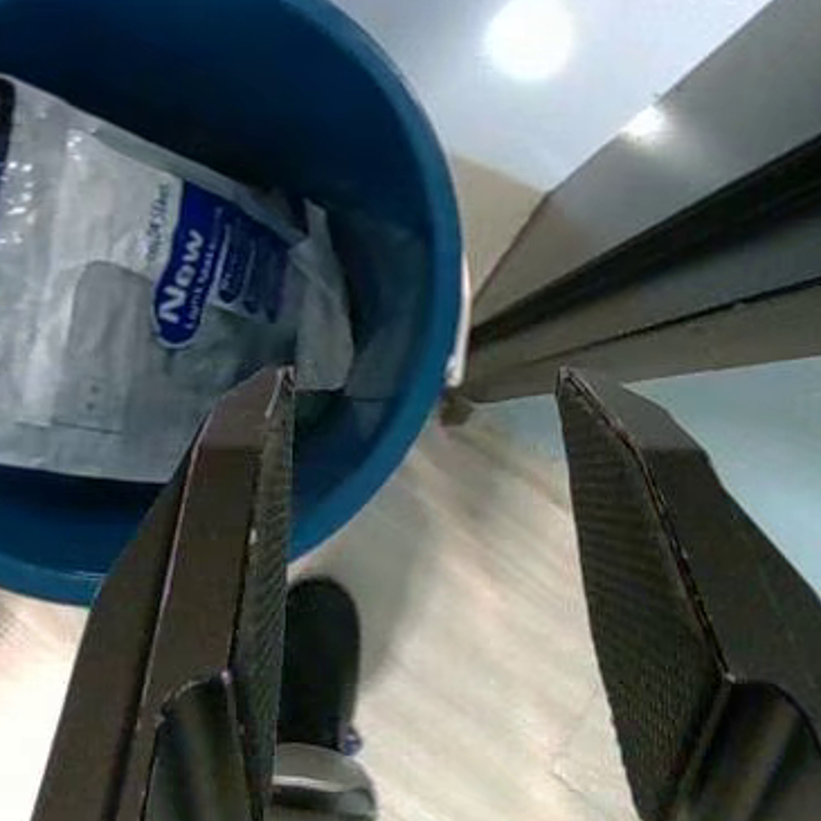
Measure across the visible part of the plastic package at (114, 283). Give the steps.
Real size ≈ 18.1 cm
Edge pixels: (73, 474), (145, 142)
Apparent size = √((145 − 73)² + (474 − 142)²) = 340 px
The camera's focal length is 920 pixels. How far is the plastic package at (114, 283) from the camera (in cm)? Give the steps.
Depth = focal length × real size / apparent size = 920 × 18.1 / 340 = 49.0 cm
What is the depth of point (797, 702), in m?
0.066
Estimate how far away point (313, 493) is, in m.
0.434
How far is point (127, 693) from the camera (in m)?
0.068
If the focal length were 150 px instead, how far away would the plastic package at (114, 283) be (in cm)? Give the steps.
Depth = focal length × real size / apparent size = 150 × 18.1 / 340 = 8.0 cm
